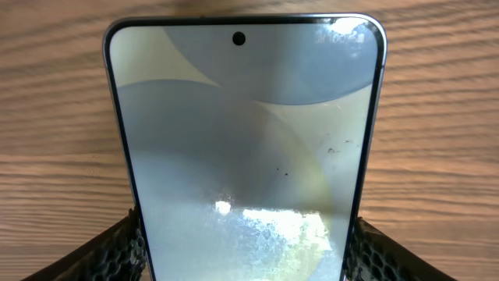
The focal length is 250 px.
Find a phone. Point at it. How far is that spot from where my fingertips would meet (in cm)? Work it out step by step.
Where the fingertips would meet: pixel (247, 230), depth ~ 9.5 cm
Phone: pixel (245, 90), depth ~ 6.9 cm
Ahead = object depth - fingertip depth = 6.9 - 9.5 = -2.6 cm
Right of the fingertips ~ 0.0 cm
Down from the fingertips ~ -4.7 cm
Distance = sqrt(ahead**2 + right**2 + down**2) = sqrt((-2.6)**2 + 0.0**2 + (-4.7)**2) = 5.4 cm
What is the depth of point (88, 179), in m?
0.166
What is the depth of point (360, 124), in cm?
7.1
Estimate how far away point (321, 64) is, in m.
0.066
